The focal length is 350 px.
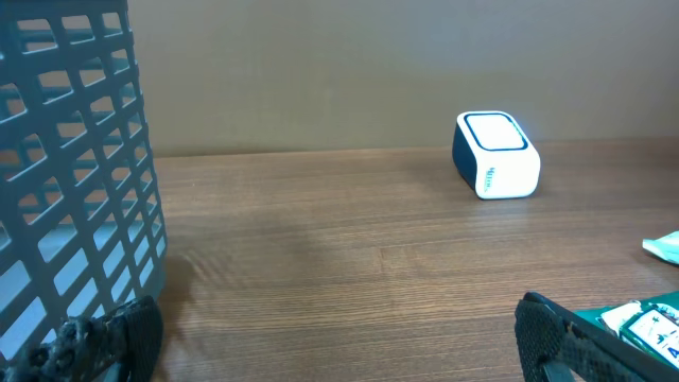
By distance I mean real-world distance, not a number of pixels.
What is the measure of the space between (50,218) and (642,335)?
38.3 centimetres

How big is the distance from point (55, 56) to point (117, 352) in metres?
0.173

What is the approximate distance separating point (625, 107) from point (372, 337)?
2.188 feet

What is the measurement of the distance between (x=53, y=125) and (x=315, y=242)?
268mm

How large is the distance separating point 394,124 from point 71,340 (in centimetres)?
58.7

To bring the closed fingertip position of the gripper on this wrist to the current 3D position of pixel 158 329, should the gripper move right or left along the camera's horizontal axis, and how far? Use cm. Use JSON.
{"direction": "left", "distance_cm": 4.9}

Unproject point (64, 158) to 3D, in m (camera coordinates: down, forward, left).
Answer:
(-0.018, 0.181, 0.148)

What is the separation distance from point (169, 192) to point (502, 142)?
47.7 centimetres

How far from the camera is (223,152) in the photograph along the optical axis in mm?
625

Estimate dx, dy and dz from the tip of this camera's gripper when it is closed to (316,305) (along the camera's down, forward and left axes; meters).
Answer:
(0.070, 0.220, 0.022)

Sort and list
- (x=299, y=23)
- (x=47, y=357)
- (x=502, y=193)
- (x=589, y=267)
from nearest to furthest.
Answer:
(x=47, y=357), (x=589, y=267), (x=502, y=193), (x=299, y=23)

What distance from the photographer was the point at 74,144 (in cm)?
19.1

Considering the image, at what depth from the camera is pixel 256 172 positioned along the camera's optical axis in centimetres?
55.1

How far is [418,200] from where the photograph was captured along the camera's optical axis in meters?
0.473

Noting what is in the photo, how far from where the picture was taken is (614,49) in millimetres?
576

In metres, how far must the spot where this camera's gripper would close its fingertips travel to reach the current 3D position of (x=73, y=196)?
0.179

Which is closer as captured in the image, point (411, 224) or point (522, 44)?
point (411, 224)

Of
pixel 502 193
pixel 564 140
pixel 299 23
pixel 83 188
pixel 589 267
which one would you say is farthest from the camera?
pixel 564 140

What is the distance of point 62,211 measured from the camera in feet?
0.592

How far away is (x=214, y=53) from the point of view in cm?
54.0

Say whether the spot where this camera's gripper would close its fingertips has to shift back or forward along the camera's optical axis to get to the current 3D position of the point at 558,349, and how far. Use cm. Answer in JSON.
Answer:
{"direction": "back", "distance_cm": 2.2}

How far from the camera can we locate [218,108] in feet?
1.919

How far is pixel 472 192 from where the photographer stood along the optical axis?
19.22 inches

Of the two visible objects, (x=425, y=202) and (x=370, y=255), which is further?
(x=425, y=202)

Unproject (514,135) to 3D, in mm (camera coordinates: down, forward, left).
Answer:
(-79, 481, -241)

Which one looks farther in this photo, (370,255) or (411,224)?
(411,224)

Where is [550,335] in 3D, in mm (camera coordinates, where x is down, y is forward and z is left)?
(32, 76, -47)
